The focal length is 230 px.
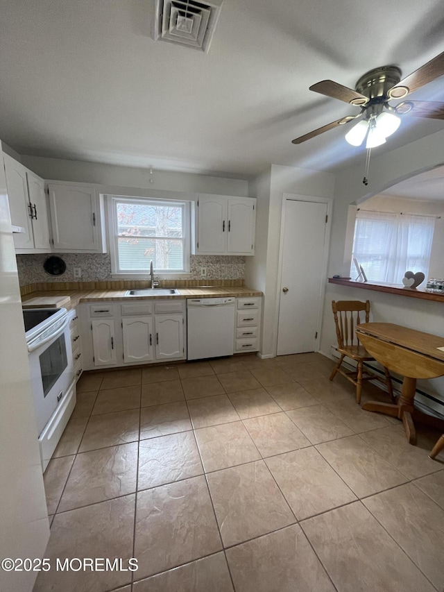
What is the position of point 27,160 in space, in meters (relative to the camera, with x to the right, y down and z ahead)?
(-2.20, -1.53, 2.65)

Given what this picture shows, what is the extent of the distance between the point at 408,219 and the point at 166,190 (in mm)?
4094

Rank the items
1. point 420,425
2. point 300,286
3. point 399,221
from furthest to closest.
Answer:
point 399,221 > point 300,286 > point 420,425

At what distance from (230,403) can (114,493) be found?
3.71 feet

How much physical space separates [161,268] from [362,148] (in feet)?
8.83

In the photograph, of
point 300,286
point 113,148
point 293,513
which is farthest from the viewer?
point 300,286

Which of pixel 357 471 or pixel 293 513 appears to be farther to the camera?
pixel 357 471

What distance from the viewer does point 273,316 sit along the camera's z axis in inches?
124

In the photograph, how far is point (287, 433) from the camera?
1.88 metres

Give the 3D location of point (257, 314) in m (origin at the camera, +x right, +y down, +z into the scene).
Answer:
(0.48, 0.24, 3.17)

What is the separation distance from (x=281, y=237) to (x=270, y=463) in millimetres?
2375

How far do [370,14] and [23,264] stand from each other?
11.1 feet

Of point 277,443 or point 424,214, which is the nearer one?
point 277,443

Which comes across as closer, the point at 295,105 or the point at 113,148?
the point at 295,105

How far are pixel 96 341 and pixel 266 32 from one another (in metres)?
2.84

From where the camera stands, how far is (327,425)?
1.98 m

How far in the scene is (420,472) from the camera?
5.07 feet

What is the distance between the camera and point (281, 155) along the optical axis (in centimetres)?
254

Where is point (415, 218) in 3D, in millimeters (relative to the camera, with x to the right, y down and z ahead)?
(3389, -1358, 4090)

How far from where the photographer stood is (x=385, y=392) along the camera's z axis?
2.51 m

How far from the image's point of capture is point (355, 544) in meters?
1.16

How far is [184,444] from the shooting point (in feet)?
5.71

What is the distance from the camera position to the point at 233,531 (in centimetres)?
120
